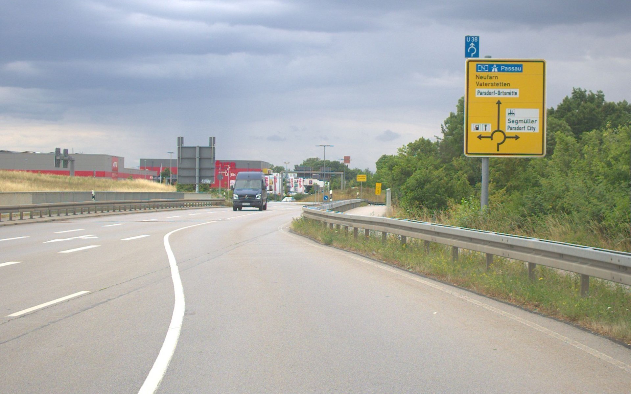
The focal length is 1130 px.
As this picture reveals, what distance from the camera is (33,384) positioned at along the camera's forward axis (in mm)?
8563

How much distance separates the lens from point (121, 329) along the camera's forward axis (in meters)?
11.8

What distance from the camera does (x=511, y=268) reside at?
18395 millimetres

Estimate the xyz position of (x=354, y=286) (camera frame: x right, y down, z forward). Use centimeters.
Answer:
(60, 137, 1661)

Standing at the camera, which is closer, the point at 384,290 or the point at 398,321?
the point at 398,321

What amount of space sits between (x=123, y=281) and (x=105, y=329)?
5.95m

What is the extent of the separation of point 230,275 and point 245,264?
2411 millimetres

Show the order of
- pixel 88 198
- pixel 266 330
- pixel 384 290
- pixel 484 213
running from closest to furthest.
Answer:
pixel 266 330
pixel 384 290
pixel 484 213
pixel 88 198

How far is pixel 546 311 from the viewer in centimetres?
1341

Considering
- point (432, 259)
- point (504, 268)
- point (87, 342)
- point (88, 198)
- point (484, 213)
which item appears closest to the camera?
point (87, 342)

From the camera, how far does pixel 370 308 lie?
1375 cm

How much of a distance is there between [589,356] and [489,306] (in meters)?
4.00

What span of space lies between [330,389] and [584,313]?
4727 mm

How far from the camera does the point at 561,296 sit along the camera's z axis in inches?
536

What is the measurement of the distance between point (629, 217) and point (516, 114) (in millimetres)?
9815

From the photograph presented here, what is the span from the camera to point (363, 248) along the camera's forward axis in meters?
25.4

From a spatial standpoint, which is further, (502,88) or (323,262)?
(502,88)

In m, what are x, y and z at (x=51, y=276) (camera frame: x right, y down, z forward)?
(-4.29, 1.37, 18.43)

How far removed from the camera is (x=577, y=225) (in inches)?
1066

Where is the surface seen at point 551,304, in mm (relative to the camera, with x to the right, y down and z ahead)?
(2855, 1332, 13497)

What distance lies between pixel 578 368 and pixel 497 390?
1305 millimetres

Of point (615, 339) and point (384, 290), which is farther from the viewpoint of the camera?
point (384, 290)

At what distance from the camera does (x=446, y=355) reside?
10.1 m
